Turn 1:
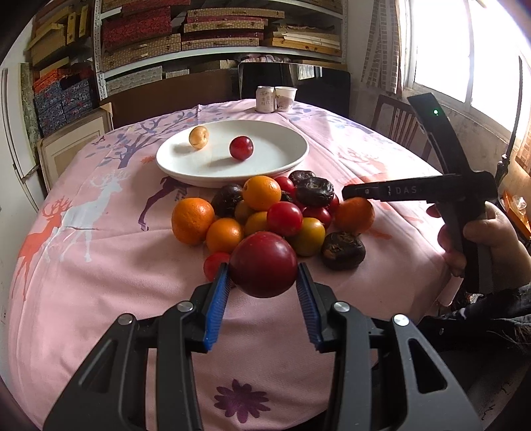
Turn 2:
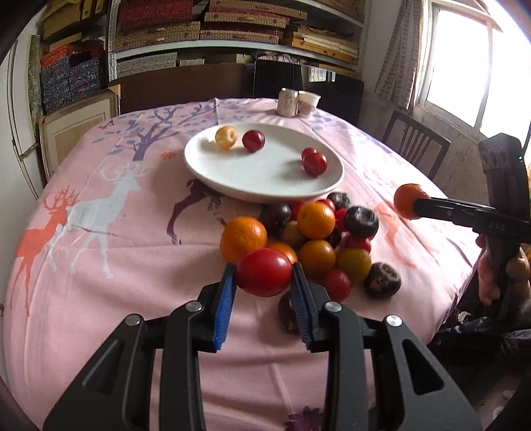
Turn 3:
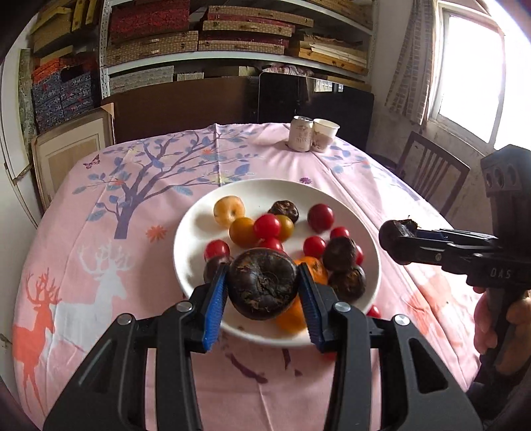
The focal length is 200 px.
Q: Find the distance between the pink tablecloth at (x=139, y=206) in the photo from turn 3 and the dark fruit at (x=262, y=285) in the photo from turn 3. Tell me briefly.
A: Roughly 301 millimetres in a straight line.
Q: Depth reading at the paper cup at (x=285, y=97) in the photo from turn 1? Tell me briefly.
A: Looks like 585 millimetres.
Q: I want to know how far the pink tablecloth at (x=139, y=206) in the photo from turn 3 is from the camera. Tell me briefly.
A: Approximately 308 millimetres.
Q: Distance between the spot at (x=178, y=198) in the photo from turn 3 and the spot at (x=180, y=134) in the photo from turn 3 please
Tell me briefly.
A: That's roughly 336 millimetres.
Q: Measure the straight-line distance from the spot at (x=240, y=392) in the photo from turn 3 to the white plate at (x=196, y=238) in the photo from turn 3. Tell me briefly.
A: Estimated: 188 millimetres.
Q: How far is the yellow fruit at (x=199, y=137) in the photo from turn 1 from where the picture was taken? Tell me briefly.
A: Estimated at 352 millimetres.
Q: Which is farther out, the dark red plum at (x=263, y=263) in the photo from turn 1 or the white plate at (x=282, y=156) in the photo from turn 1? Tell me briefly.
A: The white plate, by depth.
